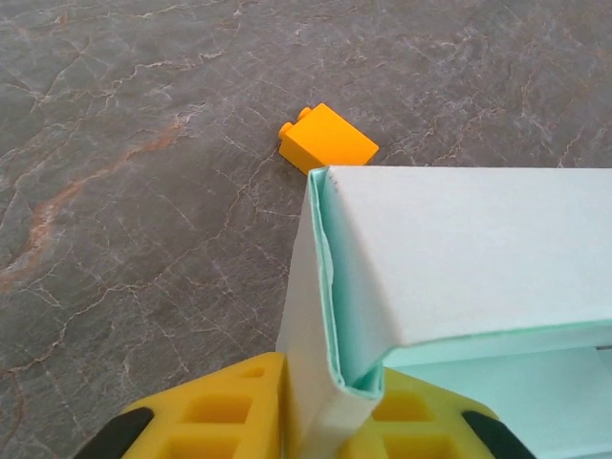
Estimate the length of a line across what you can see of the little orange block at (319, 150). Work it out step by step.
Real size ≈ 3.5 cm
Opposite edges: (303, 172), (345, 119)
Size in the image = √((345 − 303)² + (172 − 119)²) = 68 px
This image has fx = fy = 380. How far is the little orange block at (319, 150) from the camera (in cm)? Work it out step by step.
Distance = focal length × real size ÷ size in the image = 380 × 3.5 ÷ 68 = 19.6 cm
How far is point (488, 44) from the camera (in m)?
0.293
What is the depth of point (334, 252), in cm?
6.2
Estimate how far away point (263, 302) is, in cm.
15.4
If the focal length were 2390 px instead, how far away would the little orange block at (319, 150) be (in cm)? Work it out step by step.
Distance = focal length × real size ÷ size in the image = 2390 × 3.5 ÷ 68 = 123.0 cm
